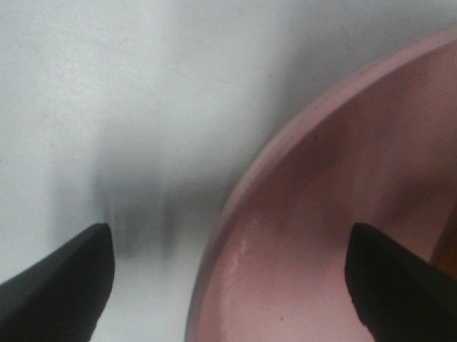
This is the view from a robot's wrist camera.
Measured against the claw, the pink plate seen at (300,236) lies right.
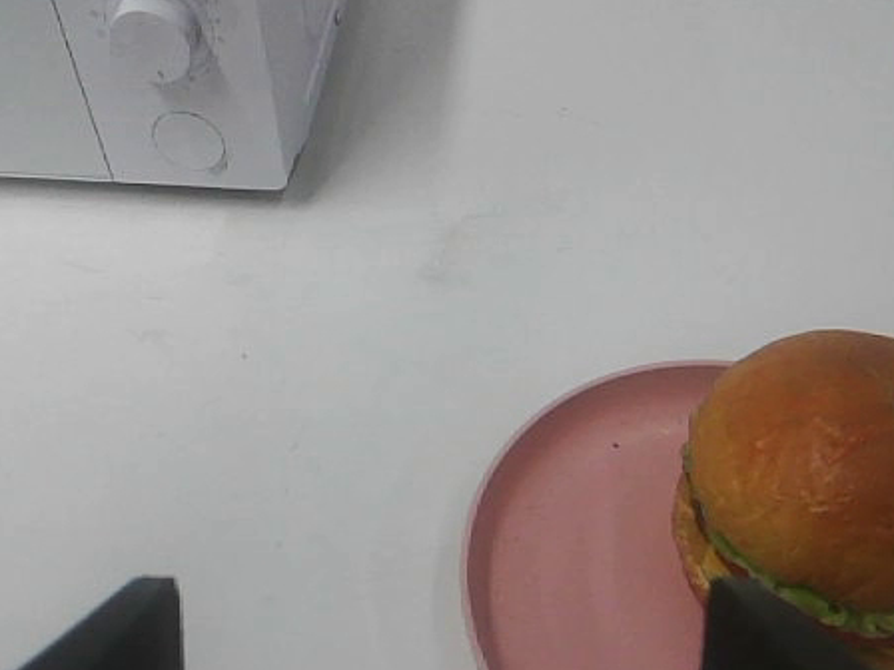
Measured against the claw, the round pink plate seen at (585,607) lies right.
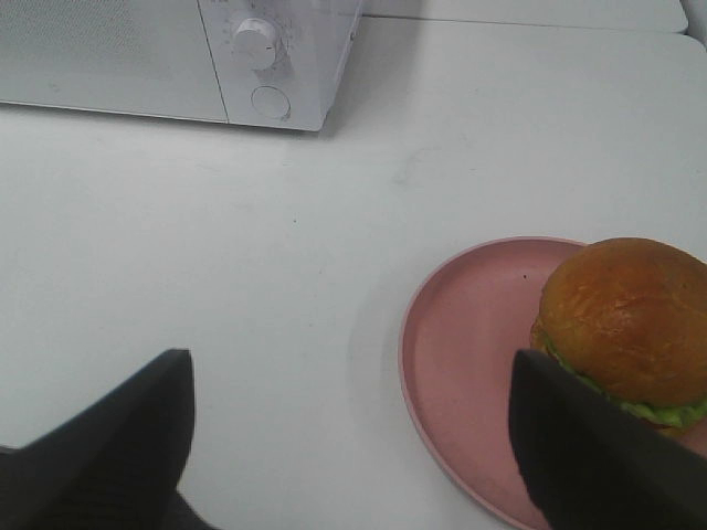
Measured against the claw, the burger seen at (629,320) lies right.
